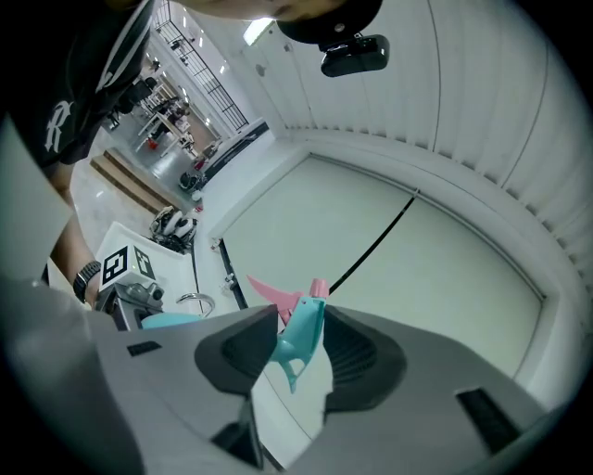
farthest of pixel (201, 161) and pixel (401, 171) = pixel (201, 161)
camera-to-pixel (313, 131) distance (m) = 2.06
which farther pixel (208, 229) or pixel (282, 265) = pixel (208, 229)
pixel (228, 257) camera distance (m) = 1.92
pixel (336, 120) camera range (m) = 1.57
